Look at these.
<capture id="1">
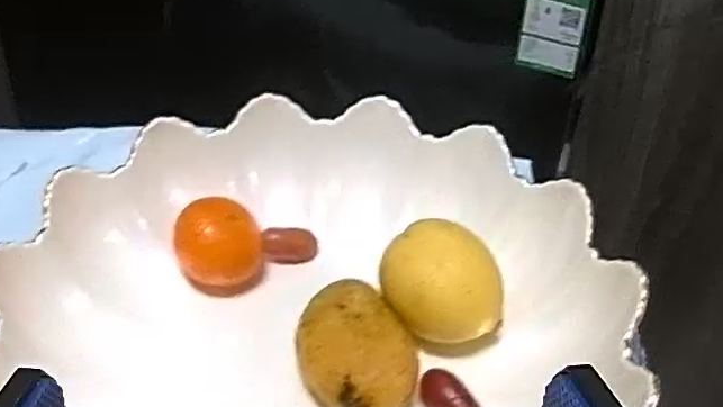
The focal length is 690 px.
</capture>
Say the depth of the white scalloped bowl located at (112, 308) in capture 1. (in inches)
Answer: 12.9
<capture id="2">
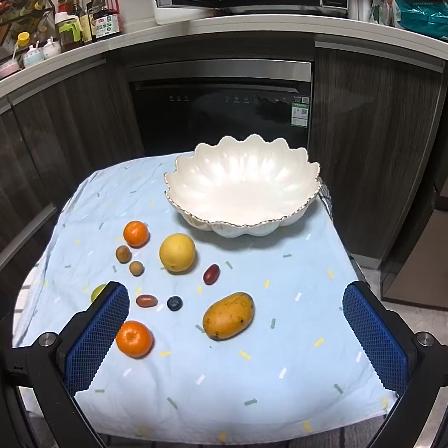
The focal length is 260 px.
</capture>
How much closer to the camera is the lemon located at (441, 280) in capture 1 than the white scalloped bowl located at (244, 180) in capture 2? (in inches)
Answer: 10.0
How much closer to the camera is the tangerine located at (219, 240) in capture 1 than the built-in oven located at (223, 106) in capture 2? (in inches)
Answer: 14.2
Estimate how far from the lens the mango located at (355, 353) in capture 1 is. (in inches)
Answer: 10.9
